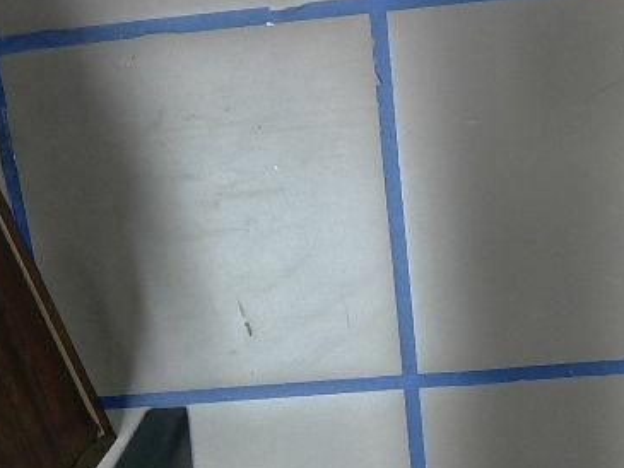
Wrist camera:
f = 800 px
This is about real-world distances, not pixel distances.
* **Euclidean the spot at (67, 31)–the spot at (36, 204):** 10.8 centimeters
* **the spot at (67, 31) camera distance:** 48.6 centimeters
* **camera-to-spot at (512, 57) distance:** 45.6 centimeters
